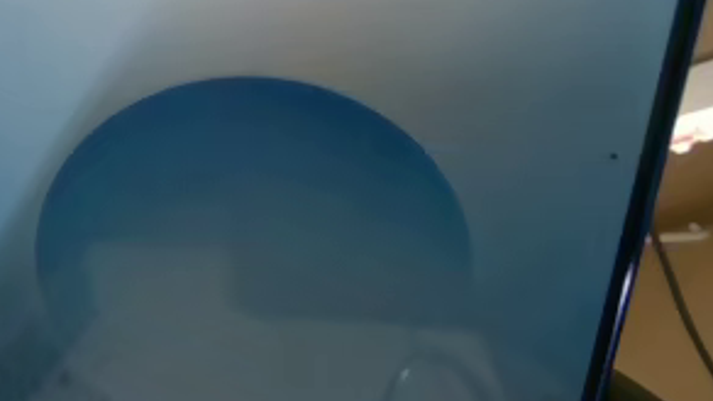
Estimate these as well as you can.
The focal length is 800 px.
Prompt: Distance of point (279, 28) from the lens, in cm? Answer in JSON.
Response: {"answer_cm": 6.4}

Prompt: How far from the camera would you say point (201, 316) is, in cm? Answer in JSON.
Response: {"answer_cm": 8.0}

Prompt: Give the depth of point (430, 336) relative to the camera. Measure in cm. Answer in JSON.
Response: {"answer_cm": 8.3}

Prompt: Is distance camera to point (6, 28) smaller than 3 centimetres? Answer in JSON.
Response: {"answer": false}

